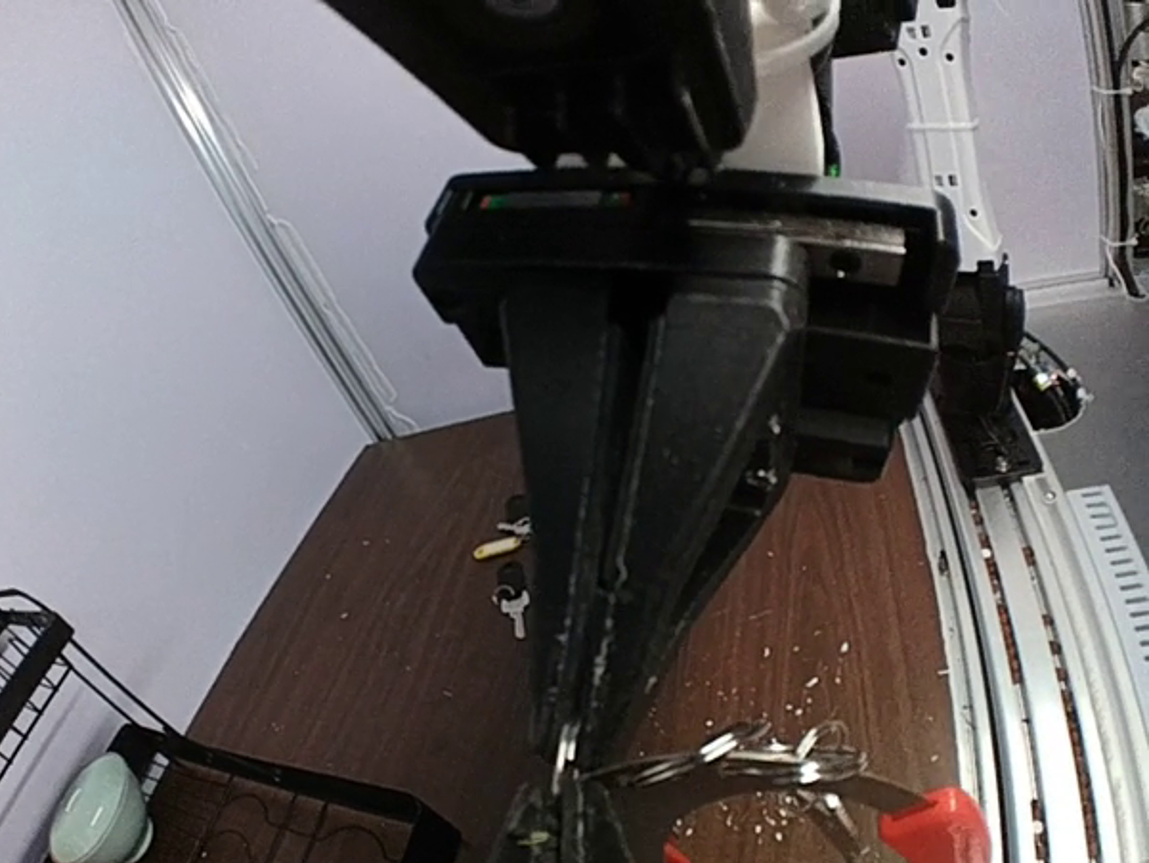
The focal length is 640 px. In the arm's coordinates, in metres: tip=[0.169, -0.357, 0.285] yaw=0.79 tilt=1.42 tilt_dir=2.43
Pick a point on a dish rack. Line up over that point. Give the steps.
Dish rack: pixel (280, 840)
Where the gripper would land: below the image
Error right in the image ≈ -0.342 m
Error up in the image ≈ 0.130 m
Image right, in the arm's axes = (cos(yaw), sin(yaw)) = (cos(0.79), sin(0.79)) = (0.704, 0.710)
Image up, in the arm's axes = (-sin(yaw), cos(yaw)) = (-0.710, 0.704)
Move = error right × image right + error up × image up = -0.342 × (0.704, 0.710) + 0.130 × (-0.710, 0.704) = (-0.333, -0.151) m
Goal = tip + move = (0.169, -0.357) + (-0.333, -0.151) = (-0.164, -0.508) m
Length of the move = √((-0.333)² + (-0.151)²) = 0.366 m
Already lined up (within 0.02 m)? 0.366 ≥ 0.02, so no
